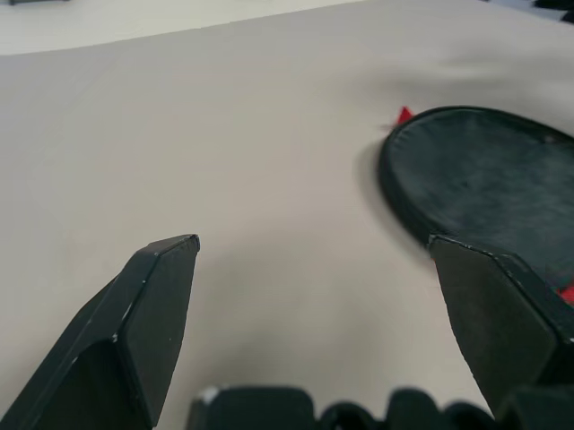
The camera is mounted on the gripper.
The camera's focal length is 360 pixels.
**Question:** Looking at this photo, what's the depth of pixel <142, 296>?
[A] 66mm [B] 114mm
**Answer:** [A] 66mm

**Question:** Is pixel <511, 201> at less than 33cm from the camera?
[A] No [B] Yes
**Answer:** [B] Yes

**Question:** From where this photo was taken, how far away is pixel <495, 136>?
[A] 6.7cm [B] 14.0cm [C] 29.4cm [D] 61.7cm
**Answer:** [C] 29.4cm

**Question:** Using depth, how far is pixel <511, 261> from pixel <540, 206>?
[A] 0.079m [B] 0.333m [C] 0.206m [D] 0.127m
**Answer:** [C] 0.206m

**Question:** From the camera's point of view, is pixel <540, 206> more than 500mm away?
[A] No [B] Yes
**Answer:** [A] No

